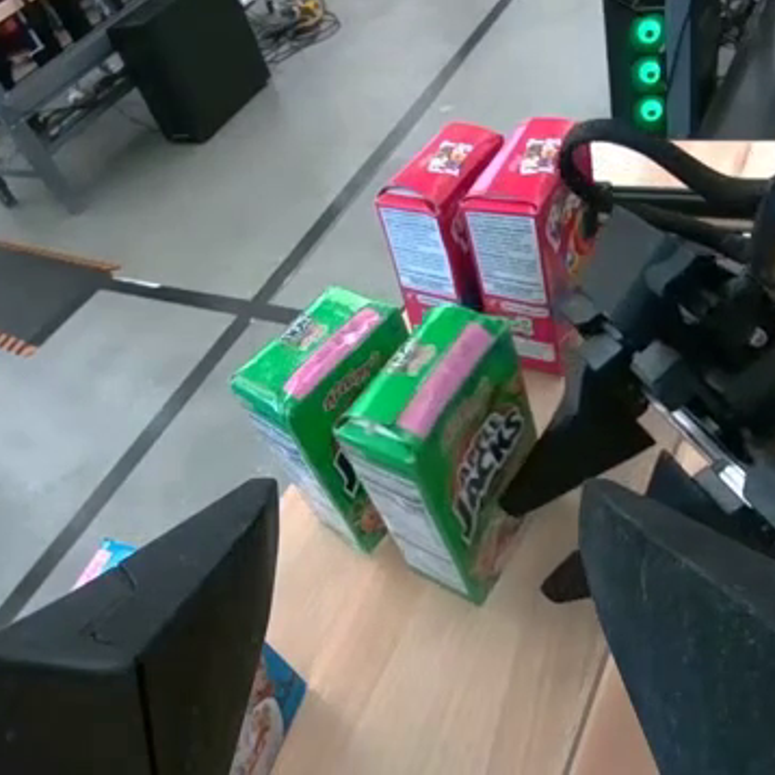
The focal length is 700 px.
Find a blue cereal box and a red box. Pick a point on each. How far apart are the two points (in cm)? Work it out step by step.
Blue cereal box: pixel (276, 691), depth: about 30.5 cm
Red box: pixel (522, 211), depth: about 33.0 cm
Gap in the image plane: about 24.4 cm
Depth gap = 33.0 - 30.5 = 2.5 cm
Total distance = sqrt(gap in the image plane^2 + depth gap^2) = sqrt(24.4^2 + 2.5^2) = 24.5 cm
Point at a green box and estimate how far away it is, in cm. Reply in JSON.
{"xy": [436, 431], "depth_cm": 25.7}
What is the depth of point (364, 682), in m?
0.322
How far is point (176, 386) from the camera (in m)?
2.165
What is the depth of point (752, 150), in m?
0.725
